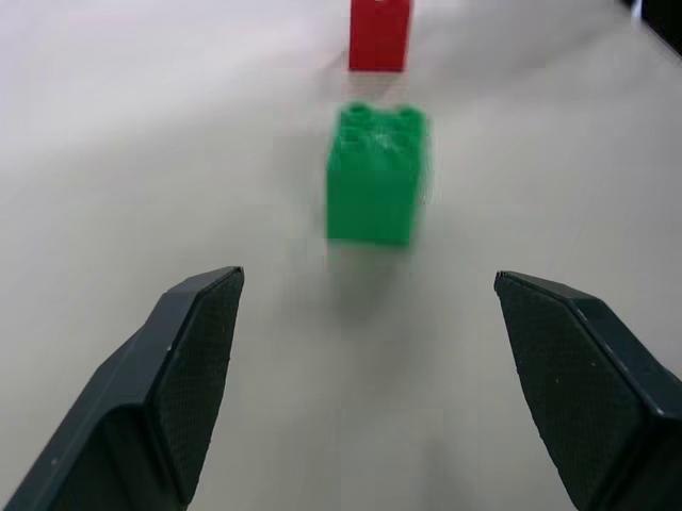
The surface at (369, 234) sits 16.3 centimeters from the camera.
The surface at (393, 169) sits 14.1 centimeters from the camera.
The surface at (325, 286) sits 15.3 centimeters from the camera.
